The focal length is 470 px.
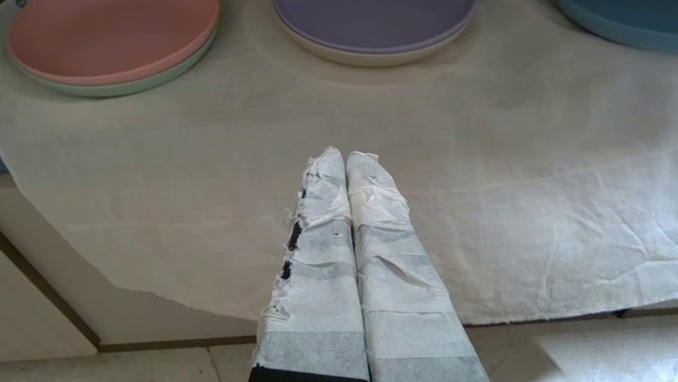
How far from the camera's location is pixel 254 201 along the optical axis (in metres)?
0.408

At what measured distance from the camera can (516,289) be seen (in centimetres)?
44.9

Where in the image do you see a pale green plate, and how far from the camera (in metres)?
[133,85], 0.390 metres

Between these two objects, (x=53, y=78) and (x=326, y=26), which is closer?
(x=53, y=78)

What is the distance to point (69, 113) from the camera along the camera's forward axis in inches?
15.23

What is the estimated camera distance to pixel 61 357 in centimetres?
74.5

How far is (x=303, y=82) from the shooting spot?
415 mm

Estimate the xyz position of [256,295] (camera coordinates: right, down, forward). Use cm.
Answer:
(-8.4, 10.6, 46.8)

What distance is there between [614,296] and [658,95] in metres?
0.189

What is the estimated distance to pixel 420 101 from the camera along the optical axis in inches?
16.21

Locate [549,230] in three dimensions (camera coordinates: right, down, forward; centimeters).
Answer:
(19.0, 3.6, 43.7)

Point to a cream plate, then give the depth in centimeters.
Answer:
(363, 55), 40.7 centimeters

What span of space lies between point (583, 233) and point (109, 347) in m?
0.691

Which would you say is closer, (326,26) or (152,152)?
(152,152)

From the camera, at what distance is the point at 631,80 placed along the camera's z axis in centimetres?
43.0

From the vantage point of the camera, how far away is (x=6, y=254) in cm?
47.8

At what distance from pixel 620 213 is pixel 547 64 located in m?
0.152

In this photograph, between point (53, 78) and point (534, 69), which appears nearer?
point (53, 78)

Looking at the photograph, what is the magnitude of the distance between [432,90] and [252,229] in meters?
0.201
